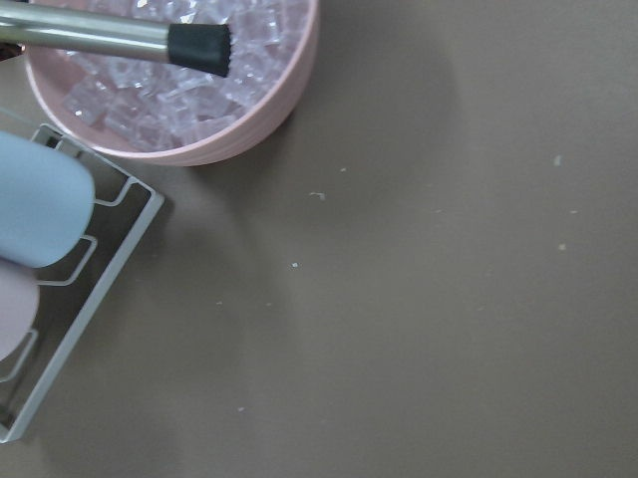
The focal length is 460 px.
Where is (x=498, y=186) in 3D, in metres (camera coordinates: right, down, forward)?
(0.124, -0.038, 0.320)

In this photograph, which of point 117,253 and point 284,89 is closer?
point 284,89

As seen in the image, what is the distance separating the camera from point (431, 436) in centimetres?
30.2

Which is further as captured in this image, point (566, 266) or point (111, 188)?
point (111, 188)

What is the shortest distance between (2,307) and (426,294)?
0.861ft

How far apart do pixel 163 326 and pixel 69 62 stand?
0.663 ft

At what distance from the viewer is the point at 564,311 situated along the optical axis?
298 mm

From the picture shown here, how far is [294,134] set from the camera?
35.9 centimetres

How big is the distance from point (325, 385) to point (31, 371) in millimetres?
241

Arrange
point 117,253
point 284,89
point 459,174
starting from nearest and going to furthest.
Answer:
point 284,89 < point 459,174 < point 117,253

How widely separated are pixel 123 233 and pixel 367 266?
19.8 centimetres

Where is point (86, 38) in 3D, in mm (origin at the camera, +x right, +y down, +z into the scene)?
(-145, -127, 287)

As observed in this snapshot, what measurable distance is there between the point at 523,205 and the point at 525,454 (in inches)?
6.30

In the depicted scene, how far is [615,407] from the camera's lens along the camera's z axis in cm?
28.3

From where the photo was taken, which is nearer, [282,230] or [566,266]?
[566,266]

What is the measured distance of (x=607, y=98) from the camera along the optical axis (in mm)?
314

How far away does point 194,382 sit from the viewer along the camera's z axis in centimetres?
34.2

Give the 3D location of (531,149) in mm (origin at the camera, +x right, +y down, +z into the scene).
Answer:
(146, -63, 319)

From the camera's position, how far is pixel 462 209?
32.3 centimetres

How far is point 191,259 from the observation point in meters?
0.359

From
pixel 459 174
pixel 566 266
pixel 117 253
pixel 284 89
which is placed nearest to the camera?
pixel 284 89

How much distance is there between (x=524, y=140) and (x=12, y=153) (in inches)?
12.54

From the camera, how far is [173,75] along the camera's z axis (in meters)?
0.327
